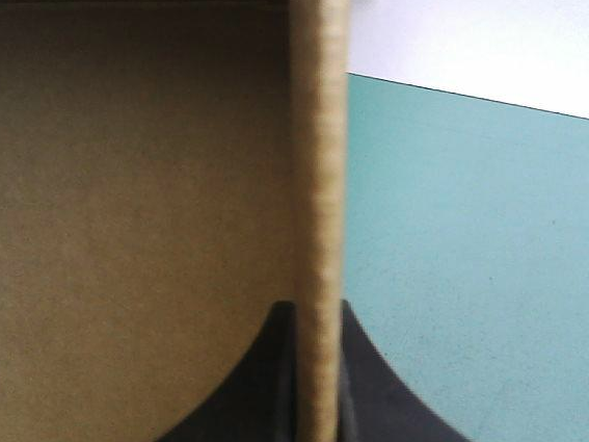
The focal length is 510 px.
What's the range from the camera to pixel (387, 139)? Roughly is fine.
approximately 553 mm
Where along the depth axis is pixel (155, 203), counting from the camera? Roughly is fine.
approximately 174 mm
I need the depth offset of pixel (526, 60) relative to pixel (534, 297), please. Roughly is fine.
approximately 144 mm
Does the camera see pixel (101, 182) from a shorter distance than pixel (352, 405)?
no
How much distance separates the camera from pixel (418, 438)? Roughly is fine.
approximately 69 mm
